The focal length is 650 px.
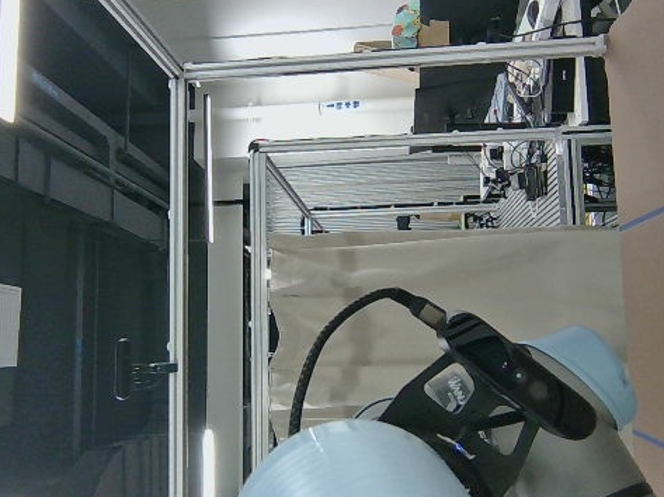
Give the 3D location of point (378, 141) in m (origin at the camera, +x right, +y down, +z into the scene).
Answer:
(0.150, -0.348, 2.117)

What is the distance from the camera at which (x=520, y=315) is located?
72.99 inches

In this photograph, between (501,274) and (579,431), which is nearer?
(579,431)

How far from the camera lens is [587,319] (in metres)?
1.83

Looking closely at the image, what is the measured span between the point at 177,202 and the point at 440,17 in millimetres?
1219

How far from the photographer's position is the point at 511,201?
2.66m

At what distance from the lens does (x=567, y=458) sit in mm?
390

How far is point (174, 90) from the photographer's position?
1.44 m

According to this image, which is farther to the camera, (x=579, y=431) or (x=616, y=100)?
(x=616, y=100)

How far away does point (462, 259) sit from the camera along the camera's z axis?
1876 mm

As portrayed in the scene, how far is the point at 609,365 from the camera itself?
0.42 m

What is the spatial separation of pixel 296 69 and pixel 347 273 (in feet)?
2.28

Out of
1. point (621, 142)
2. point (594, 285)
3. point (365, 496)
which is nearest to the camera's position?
point (365, 496)

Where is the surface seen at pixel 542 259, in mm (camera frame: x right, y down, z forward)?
(597, 30, 1849)

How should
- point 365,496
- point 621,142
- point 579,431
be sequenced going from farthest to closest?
point 621,142 > point 579,431 > point 365,496

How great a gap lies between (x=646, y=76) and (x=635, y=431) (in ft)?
2.18

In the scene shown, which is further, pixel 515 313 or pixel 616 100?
pixel 515 313

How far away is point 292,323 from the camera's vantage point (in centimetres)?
195.3

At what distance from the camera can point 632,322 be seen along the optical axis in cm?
125.6

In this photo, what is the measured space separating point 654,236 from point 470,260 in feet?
2.49

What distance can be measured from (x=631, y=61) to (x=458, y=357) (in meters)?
1.07

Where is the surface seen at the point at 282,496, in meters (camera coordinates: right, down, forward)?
(-0.018, 0.092, 0.239)

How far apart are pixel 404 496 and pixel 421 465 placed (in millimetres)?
27
